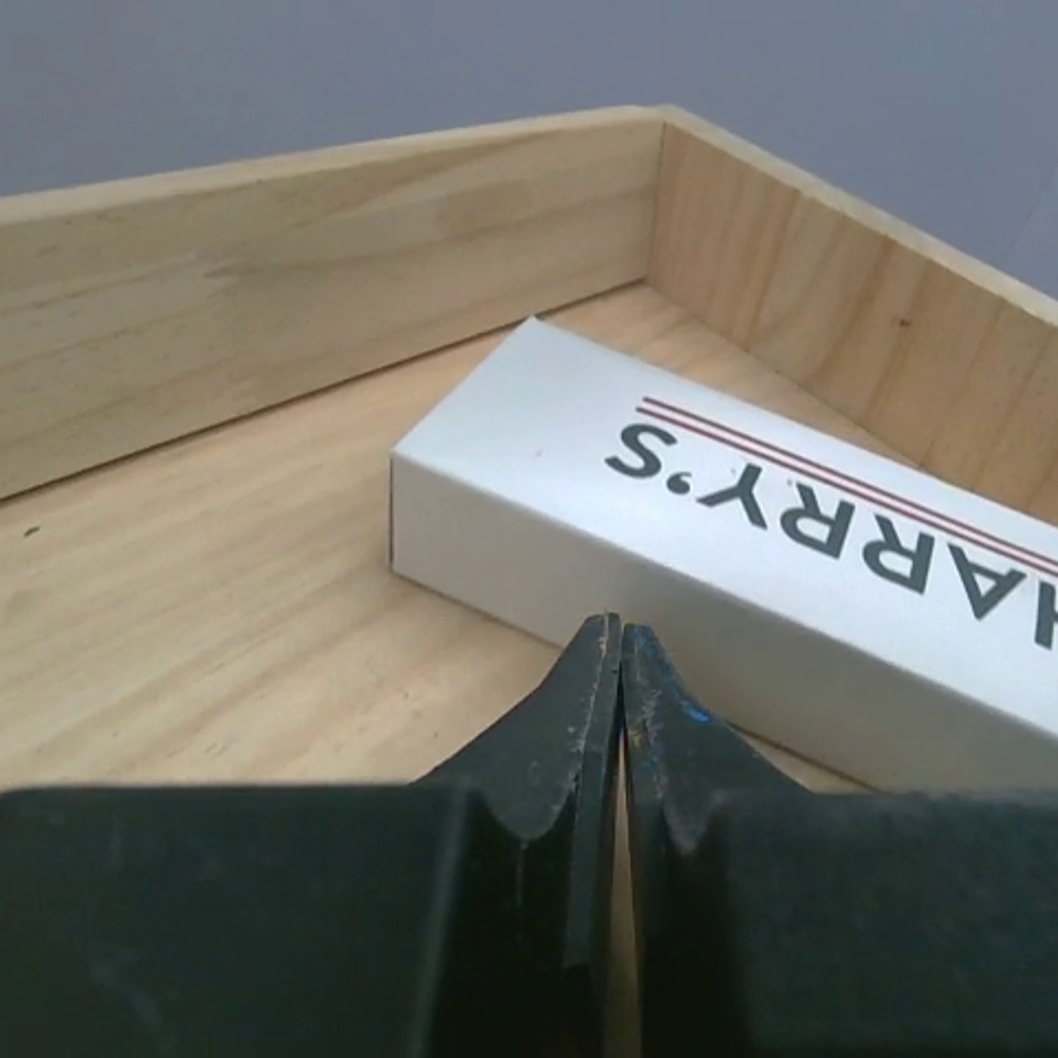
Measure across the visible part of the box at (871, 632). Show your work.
Physical size ≈ 6.0 cm
Edge pixels: (820, 761), (934, 479)
Size in pixels = √((934 - 820)² + (761 - 479)²) = 304 px
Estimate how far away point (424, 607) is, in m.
0.172
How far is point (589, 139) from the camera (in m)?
0.234
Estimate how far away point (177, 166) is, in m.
0.339
